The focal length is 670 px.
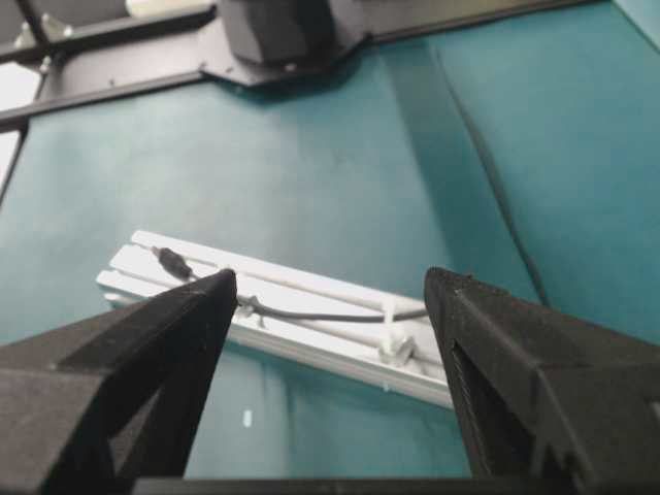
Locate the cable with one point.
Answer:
(321,315)

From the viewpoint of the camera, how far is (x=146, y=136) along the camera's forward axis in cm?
72.3

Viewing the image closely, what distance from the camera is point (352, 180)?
60.6 centimetres

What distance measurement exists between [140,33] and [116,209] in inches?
14.45

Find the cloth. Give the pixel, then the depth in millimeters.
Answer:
(485, 166), 592 millimeters

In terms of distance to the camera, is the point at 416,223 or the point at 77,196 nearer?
the point at 416,223

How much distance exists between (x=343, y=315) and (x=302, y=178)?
0.189m

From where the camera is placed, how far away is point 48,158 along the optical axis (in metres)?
0.727

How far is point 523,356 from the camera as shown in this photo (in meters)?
0.089

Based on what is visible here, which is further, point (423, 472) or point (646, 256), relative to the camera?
point (646, 256)

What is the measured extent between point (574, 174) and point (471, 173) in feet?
0.278

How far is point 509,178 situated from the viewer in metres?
0.572

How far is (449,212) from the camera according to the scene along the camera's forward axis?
554mm

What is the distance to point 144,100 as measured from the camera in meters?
0.773

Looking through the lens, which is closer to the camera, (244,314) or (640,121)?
(244,314)

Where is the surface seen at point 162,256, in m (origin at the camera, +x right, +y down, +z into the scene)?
(-0.131, -0.001, 0.535)

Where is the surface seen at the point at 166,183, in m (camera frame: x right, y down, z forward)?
(-0.157, -0.073, 0.660)

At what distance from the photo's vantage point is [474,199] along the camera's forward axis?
1.835ft
